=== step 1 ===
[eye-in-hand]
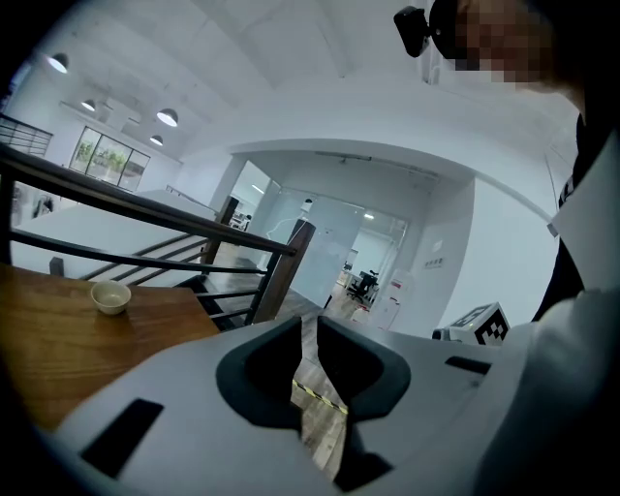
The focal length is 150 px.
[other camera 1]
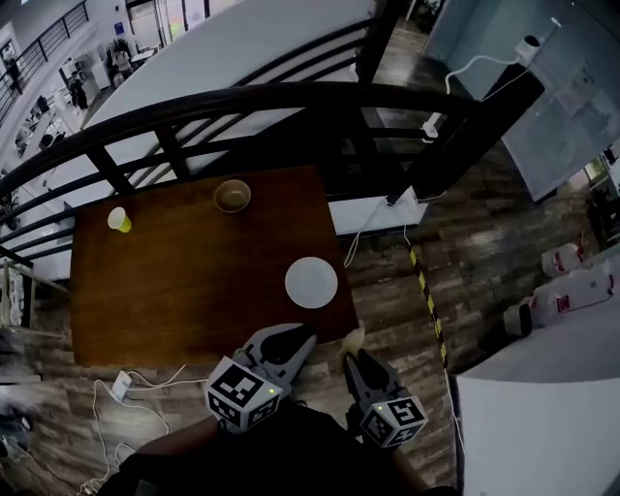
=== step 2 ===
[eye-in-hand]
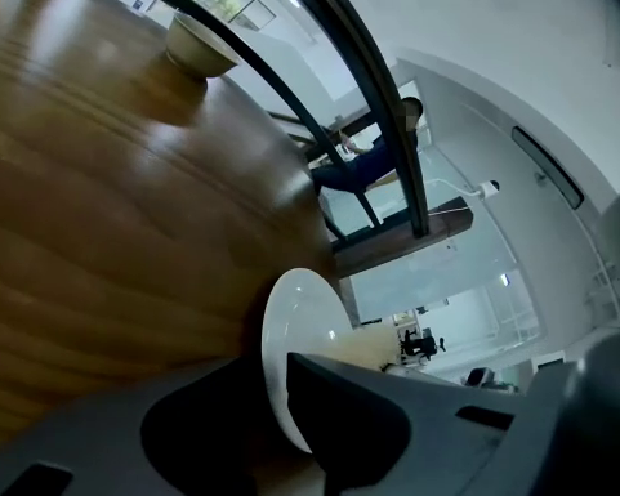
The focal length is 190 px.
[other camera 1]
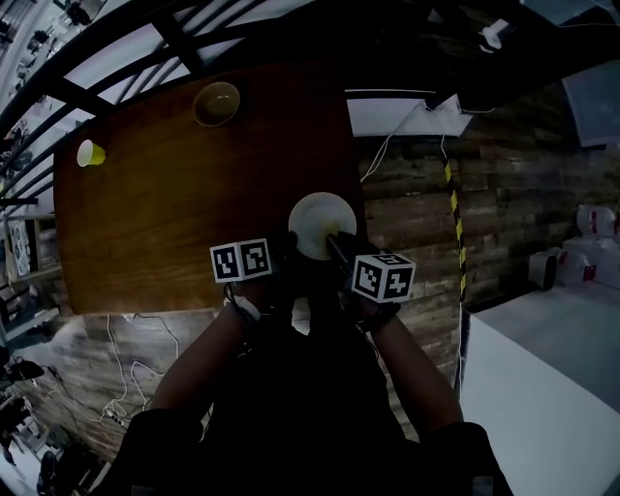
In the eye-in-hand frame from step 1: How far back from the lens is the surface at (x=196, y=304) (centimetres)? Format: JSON {"estimate_cm": 46}
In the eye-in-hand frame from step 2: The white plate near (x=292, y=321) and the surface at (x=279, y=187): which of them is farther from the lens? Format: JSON {"estimate": "surface at (x=279, y=187)"}
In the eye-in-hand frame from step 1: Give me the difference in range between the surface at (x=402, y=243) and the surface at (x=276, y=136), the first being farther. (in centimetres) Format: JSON {"estimate_cm": 91}
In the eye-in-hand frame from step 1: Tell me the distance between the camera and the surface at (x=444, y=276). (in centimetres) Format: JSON {"estimate_cm": 102}
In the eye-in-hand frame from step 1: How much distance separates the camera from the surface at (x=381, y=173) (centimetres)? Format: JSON {"estimate_cm": 282}
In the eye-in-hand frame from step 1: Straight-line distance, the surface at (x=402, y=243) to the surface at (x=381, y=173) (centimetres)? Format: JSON {"estimate_cm": 160}
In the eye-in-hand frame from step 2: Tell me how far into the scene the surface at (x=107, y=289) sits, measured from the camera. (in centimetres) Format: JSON {"estimate_cm": 6}
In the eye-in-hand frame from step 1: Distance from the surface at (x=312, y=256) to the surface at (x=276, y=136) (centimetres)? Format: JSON {"estimate_cm": 255}
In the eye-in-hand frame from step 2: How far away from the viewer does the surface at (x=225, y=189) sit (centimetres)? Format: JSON {"estimate_cm": 15}
